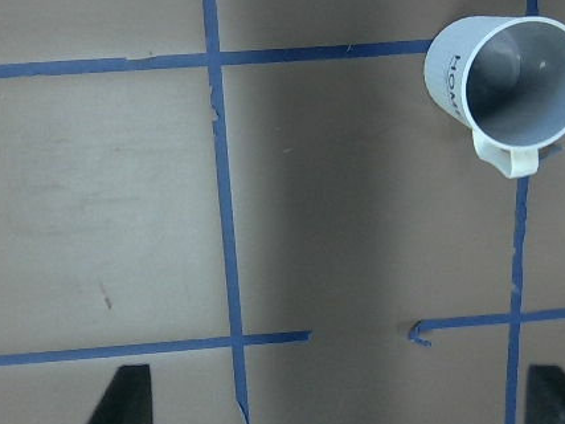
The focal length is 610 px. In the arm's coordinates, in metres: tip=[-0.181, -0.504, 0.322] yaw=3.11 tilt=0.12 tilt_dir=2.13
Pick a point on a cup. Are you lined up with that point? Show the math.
Cup: pixel (511, 77)
Spot straight below the gripper: (277, 146)
Error right in the image ≈ 0.179 m
Error up in the image ≈ 0.050 m
Image right, in the arm's axes = (cos(yaw), sin(yaw)) = (cos(3.11), sin(3.11)) = (-1.000, 0.032)
Image up, in the arm's axes = (-sin(yaw), cos(yaw)) = (-0.032, -1.000)
Move = error right · image right + error up · image up = 0.179 · (-1.000, 0.032) + 0.050 · (-0.032, -1.000) = (-0.181, -0.044) m
New position = tip + move = (-0.181, -0.504) + (-0.181, -0.044) = (-0.362, -0.548) m
Length of the move = √((-0.181)² + (-0.044)²) = 0.186 m
Lined up (within 0.02 m)? 0.186 ≥ 0.02, so no
